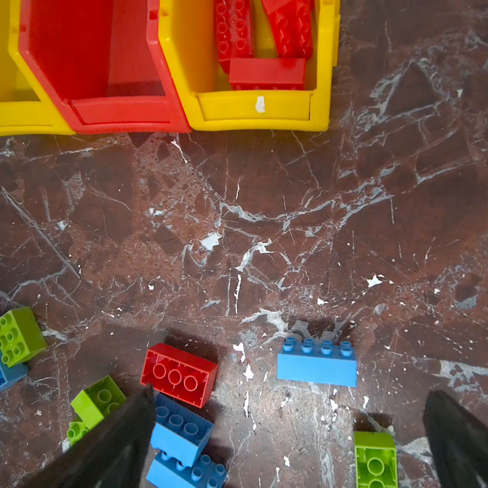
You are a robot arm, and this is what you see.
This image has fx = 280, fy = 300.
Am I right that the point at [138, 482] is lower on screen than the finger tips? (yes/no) yes
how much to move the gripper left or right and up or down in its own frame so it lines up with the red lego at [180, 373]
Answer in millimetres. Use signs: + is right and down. -93, 123
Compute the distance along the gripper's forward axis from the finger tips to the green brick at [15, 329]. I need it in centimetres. 16.1
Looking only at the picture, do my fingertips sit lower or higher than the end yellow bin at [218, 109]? lower
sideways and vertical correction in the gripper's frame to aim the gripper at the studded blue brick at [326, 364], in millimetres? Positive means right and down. 35, 90
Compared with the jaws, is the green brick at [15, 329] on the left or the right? left
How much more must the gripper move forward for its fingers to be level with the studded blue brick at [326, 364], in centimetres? 9.4
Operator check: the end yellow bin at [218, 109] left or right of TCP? left
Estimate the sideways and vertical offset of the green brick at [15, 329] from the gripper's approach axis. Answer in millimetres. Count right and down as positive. -279, 114
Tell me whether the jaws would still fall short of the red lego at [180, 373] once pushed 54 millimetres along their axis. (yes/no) yes
